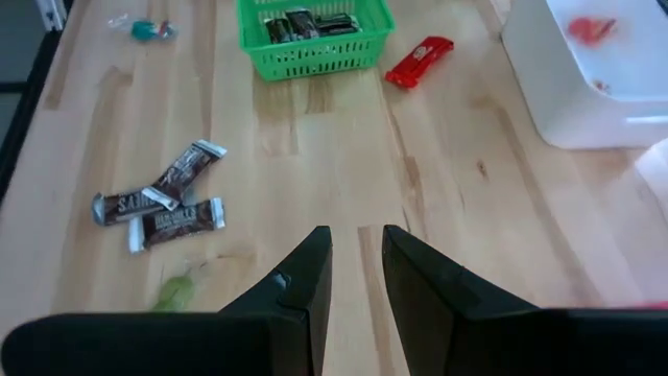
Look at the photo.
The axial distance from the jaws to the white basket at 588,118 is 192 millimeters.
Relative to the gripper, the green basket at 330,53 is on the left.
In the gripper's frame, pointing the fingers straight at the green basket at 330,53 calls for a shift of 12 millimeters to the left and 59 millimeters up.
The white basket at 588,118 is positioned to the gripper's right.
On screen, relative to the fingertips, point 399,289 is lower.
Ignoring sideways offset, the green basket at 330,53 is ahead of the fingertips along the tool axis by 274 millimeters.
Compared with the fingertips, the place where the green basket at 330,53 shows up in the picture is higher.
